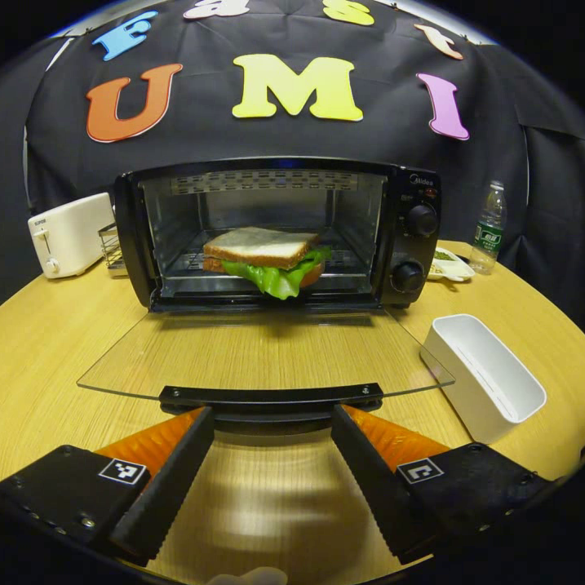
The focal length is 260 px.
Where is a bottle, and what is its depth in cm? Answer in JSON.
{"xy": [484, 259], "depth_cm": 37.1}
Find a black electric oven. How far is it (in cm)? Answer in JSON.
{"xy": [367, 205], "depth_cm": 25.0}
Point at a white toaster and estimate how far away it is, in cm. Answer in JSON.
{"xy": [63, 229], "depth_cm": 33.3}
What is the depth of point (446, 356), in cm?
17.9
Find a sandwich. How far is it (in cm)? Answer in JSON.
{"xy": [273, 258], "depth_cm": 23.7}
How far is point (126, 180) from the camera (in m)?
0.195
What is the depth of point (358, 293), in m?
0.279
